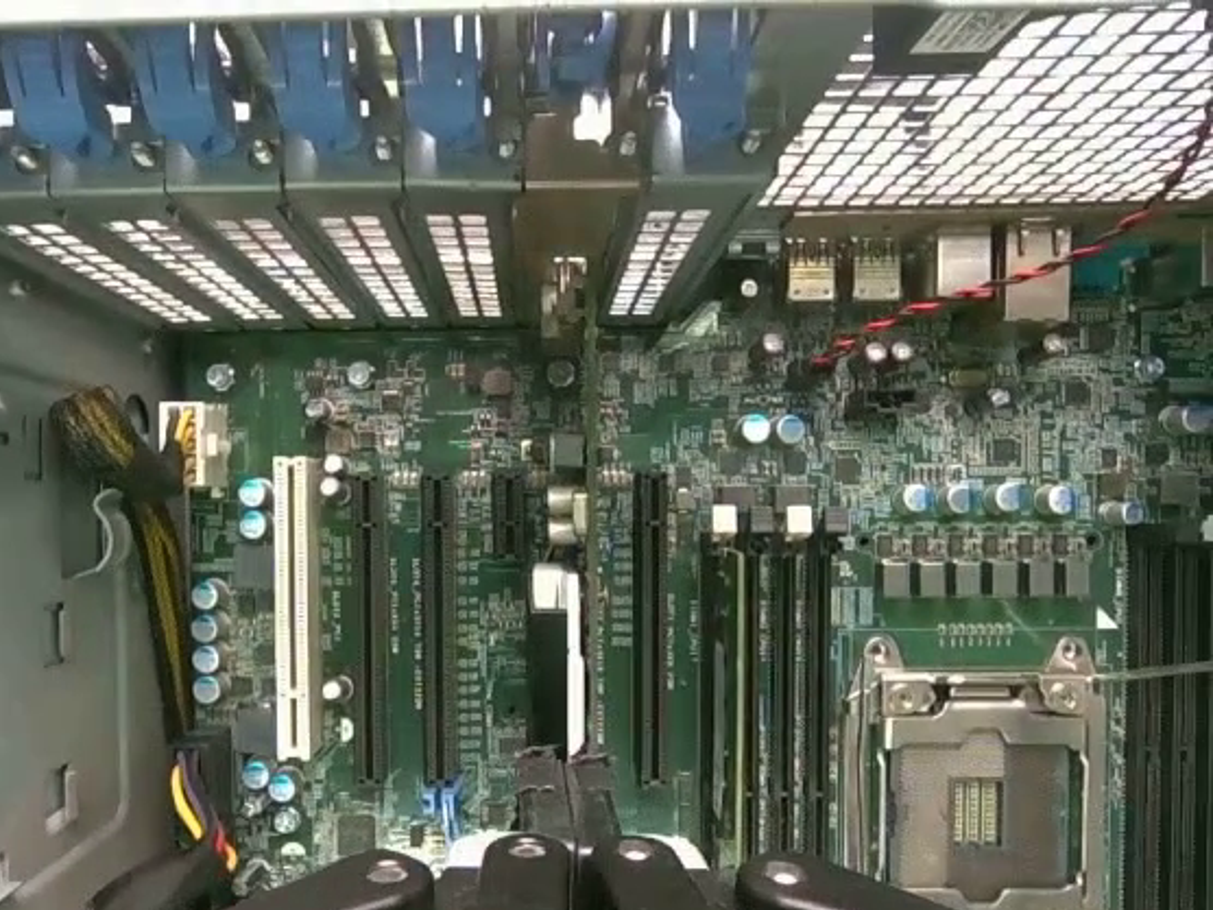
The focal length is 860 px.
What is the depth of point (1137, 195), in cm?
20.7
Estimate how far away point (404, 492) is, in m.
0.253
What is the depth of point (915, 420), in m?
0.249
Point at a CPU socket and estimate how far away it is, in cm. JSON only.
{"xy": [974, 795], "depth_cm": 24.7}
